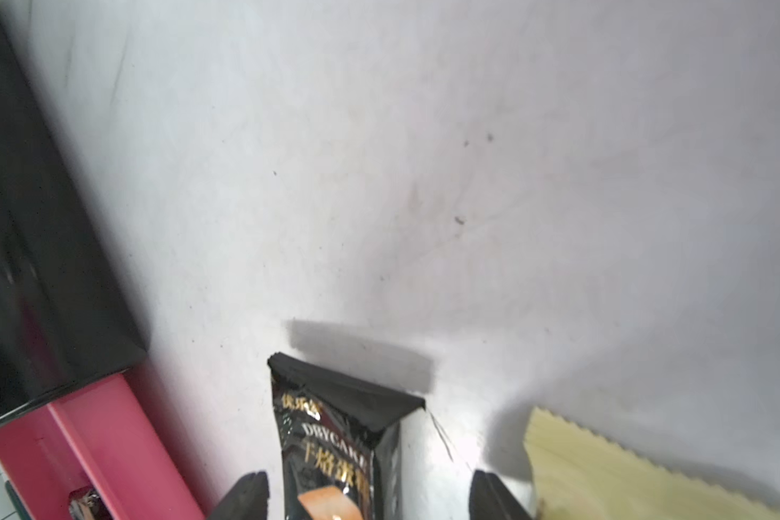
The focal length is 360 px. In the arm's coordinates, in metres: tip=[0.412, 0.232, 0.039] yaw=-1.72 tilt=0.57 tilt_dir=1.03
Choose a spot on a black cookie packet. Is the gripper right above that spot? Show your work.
Black cookie packet: pixel (337, 414)
Spot straight below the gripper: (386, 478)
Offset right in the picture ≈ -0.015 m
Offset up in the picture ≈ 0.016 m
Picture right, in the arm's axes = (cos(yaw), sin(yaw)) = (cos(-1.72), sin(-1.72)) = (-0.149, -0.989)
Picture up, in the arm's axes = (-sin(yaw), cos(yaw)) = (0.989, -0.149)
Move = offset right × picture right + offset up × picture up = -0.015 × (-0.149, -0.989) + 0.016 × (0.989, -0.149) = (0.018, 0.012) m
Goal = tip + move = (0.412, 0.232) + (0.018, 0.012) = (0.430, 0.244) m
Length of the move = √(0.018² + 0.012²) = 0.022 m
Lined up (within 0.02 m)? 0.022 ≥ 0.02, so no
